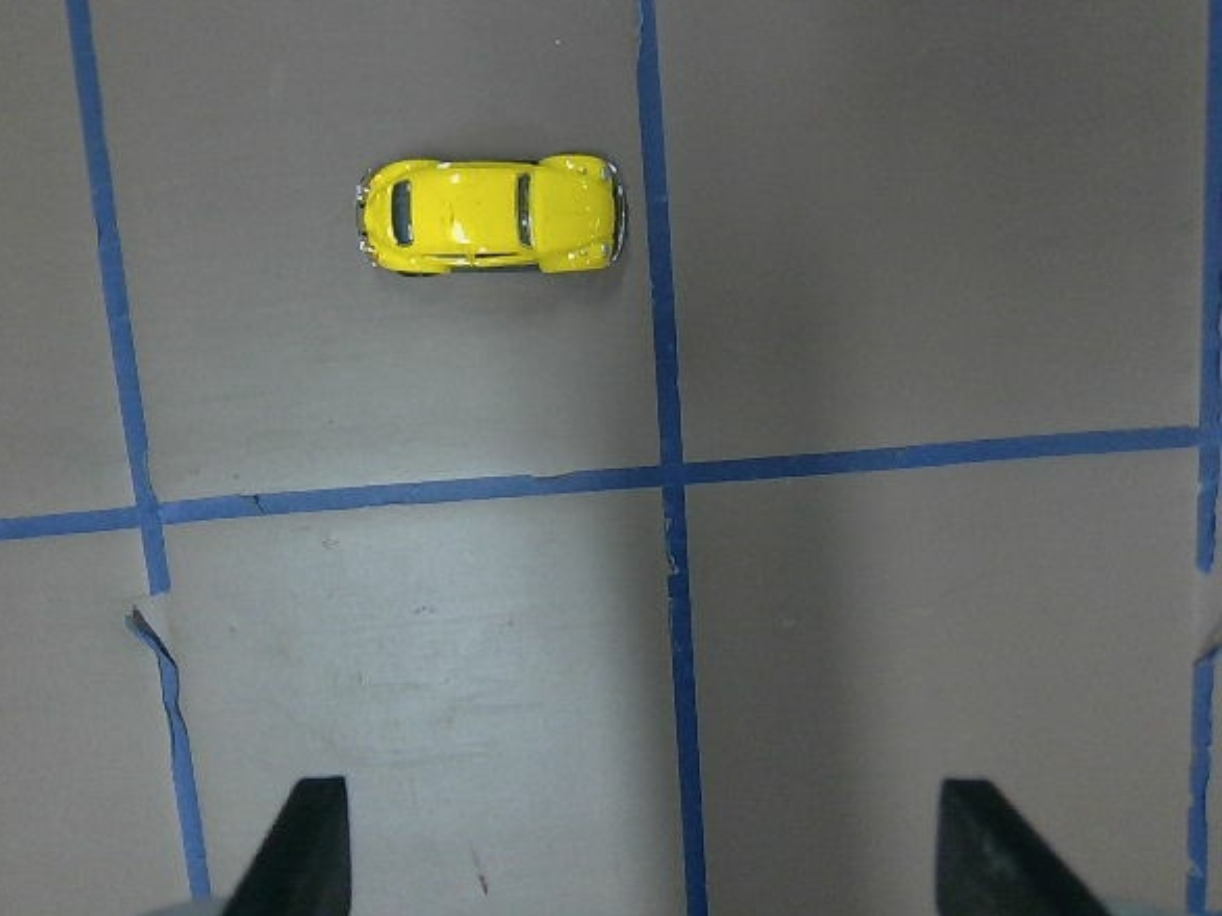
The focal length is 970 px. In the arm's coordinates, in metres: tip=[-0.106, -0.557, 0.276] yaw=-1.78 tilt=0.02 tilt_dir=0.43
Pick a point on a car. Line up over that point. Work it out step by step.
Car: pixel (490, 217)
Going straight down, the gripper lands at: (599, 517)
Gap right in the picture ≈ -0.042 m
Gap up in the picture ≈ 0.131 m
Picture right, in the arm's axes = (cos(yaw), sin(yaw)) = (cos(-1.78), sin(-1.78)) = (-0.208, -0.978)
Picture up, in the arm's axes = (-sin(yaw), cos(yaw)) = (0.978, -0.208)
Move = gap right × picture right + gap up × picture up = -0.042 × (-0.208, -0.978) + 0.131 × (0.978, -0.208) = (0.137, 0.014) m
Goal = tip + move = (-0.106, -0.557) + (0.137, 0.014) = (0.031, -0.543) m
Length of the move = √(0.137² + 0.014²) = 0.138 m
Lined up before moving (within 0.02 m)? 0.138 ≥ 0.02, so no
